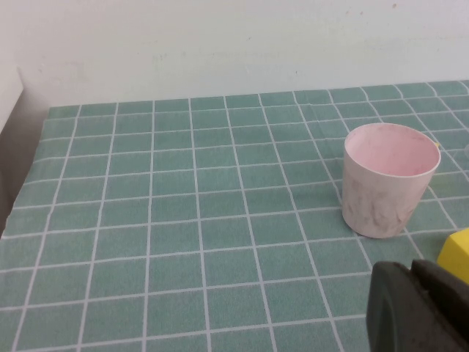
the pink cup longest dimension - 10.5 centimeters
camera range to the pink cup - 36.9 centimeters
